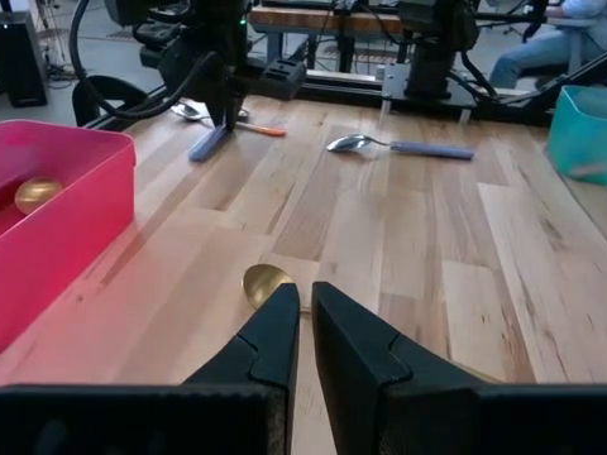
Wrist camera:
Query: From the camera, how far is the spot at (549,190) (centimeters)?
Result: I'd estimate 42.1 centimeters.
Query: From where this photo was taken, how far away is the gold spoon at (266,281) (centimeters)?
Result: Around 26.0 centimeters.
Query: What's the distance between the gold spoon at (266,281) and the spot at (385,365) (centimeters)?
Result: Best guess: 20.0 centimeters.
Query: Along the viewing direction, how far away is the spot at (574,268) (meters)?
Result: Depth: 0.317 meters.
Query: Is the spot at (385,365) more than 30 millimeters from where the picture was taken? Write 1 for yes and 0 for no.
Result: 1
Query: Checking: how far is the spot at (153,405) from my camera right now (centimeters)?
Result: Close to 3.3 centimeters.
